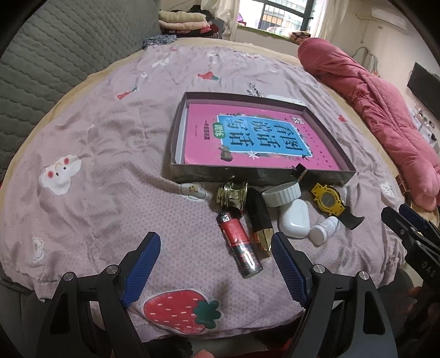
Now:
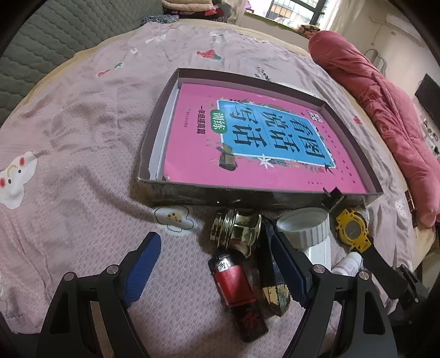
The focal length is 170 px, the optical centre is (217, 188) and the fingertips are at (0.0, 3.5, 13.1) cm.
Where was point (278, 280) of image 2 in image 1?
[264, 225]
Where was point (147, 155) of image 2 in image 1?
[174, 152]
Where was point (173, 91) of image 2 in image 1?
[183, 110]
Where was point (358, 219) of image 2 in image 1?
[331, 191]
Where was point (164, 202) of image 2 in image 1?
[186, 180]
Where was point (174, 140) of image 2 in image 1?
[189, 144]
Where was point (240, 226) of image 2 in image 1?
[234, 190]
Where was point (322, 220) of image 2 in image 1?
[291, 185]
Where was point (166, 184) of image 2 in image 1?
[188, 166]
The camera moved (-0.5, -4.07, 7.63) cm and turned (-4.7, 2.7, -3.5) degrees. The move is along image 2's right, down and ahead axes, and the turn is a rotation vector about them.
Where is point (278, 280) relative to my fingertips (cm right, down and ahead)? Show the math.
In image 1: (264, 225)
Lens distortion: too large to triangulate
Depth by eye: about 11.1 cm
Right of the camera: about 4.7 cm
Down from the camera: about 7.1 cm
From the fingertips = (right, down, depth) - fingertips = (4.7, 7.1, 11.1) - (0.0, 3.5, 13.1) = (4.7, 3.6, -2.0) cm
Between the fingers? no
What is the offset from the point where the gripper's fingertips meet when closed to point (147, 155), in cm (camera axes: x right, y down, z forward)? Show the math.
In image 1: (174, 152)
Lens distortion: small
Without the rotation = (174, 152) rotated by (4.7, -2.7, 3.5) degrees = (167, 134)
Shift in y = 134 - 155 = -21 px
Pixels from centre = 134 - 188 = -54 px
Depth = (focal length * move down - pixels from centre * move ahead) / shift = (170 * (-4.07) - (-54) * 7.63) / (-21) = (-691.9 - (-412.02)) / (-21) = -279.88 / (-21) = 13.3 cm
Right of the camera: about -5.9 cm
Down from the camera: about -2.8 cm
From the fingertips = (right, down, depth) - fingertips = (-5.9, -2.8, 13.3) - (0.0, 3.5, 13.1) = (-5.9, -6.3, 0.2) cm
Between the fingers? no
